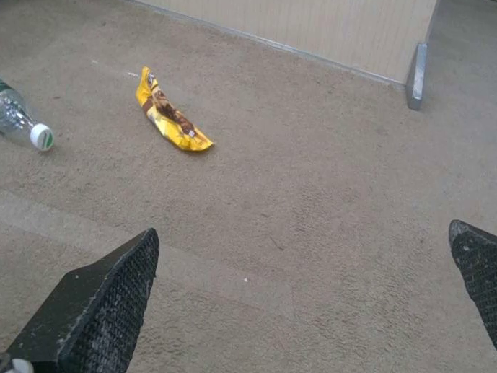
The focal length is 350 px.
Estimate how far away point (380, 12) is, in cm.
106.5
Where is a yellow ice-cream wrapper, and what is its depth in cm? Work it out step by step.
Position in the image: (169, 119)
Edges: (139, 83), (197, 151)
Size in pixels = √((197 − 139)² + (151 − 83)²) = 89 px
Actual size ≈ 18.5 cm
Distance = focal length × actual size / size in pixels = 350 × 18.5 / 89 = 72.8 cm
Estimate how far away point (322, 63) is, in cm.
113.9
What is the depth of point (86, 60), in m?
0.857
